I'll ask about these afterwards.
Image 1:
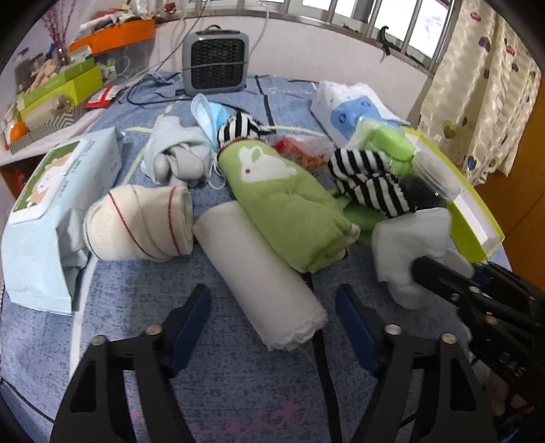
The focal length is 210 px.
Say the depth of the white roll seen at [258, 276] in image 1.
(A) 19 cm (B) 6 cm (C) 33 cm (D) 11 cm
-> (D)
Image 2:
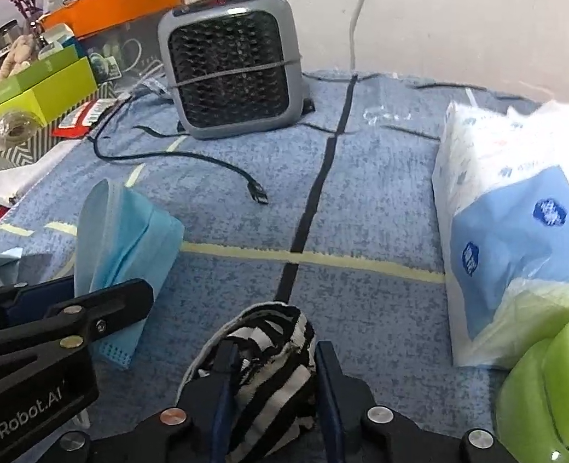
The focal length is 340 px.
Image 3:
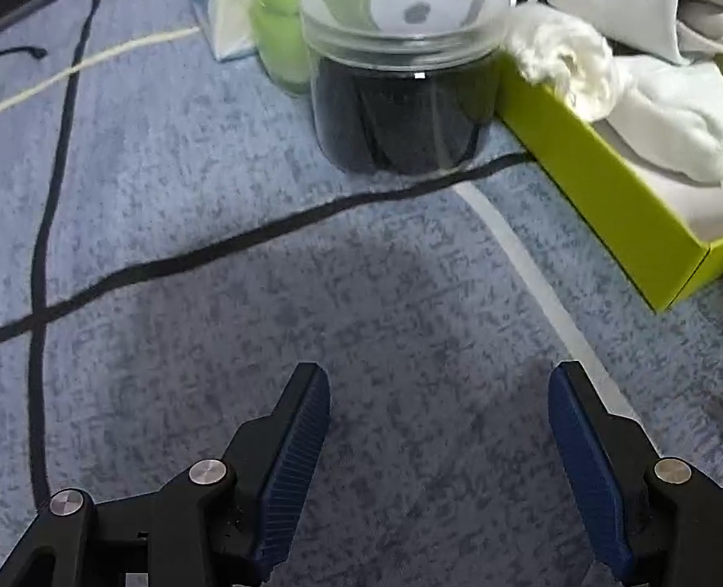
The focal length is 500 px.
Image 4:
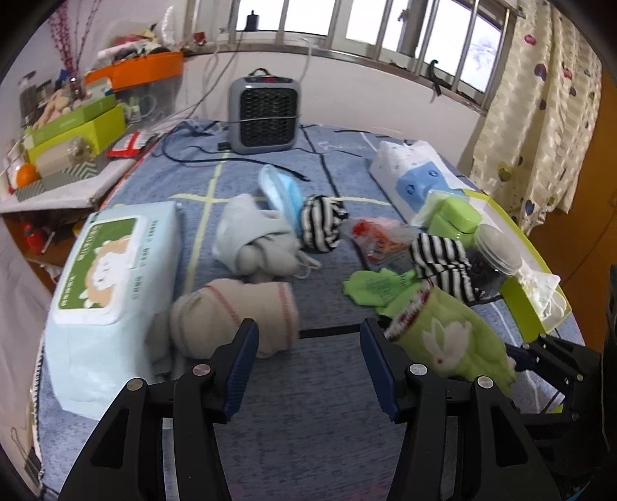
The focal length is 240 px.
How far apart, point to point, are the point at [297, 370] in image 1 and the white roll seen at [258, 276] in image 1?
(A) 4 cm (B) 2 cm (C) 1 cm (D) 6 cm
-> (D)
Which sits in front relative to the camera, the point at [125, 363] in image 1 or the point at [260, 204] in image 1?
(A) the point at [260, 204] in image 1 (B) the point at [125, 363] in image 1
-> (B)
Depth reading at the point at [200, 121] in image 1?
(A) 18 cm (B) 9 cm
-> (A)
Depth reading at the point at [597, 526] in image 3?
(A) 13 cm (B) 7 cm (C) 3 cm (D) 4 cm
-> (B)
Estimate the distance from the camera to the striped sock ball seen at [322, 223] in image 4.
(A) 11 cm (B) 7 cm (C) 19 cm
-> (C)
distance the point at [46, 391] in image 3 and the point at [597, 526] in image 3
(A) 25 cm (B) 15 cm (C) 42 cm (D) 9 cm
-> (B)
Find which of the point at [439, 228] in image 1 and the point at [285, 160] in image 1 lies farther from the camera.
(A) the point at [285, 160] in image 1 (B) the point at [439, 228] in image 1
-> (A)
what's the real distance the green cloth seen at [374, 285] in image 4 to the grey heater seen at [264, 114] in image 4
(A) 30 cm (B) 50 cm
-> (A)
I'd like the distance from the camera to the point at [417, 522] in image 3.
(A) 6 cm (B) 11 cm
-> (B)
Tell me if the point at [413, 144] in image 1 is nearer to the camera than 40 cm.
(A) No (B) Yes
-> (B)
